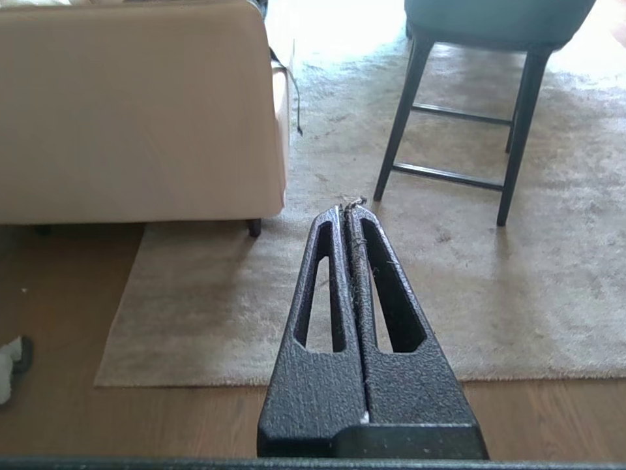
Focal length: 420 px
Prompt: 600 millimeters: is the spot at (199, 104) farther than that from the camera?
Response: yep

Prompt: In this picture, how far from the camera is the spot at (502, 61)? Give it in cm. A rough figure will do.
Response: 184 centimeters

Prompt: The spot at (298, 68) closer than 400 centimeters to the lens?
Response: yep

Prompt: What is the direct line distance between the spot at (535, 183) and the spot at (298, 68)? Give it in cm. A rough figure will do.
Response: 107 centimeters

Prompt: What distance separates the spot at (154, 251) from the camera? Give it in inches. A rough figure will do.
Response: 47 inches

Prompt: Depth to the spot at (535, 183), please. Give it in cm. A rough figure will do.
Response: 133 centimeters

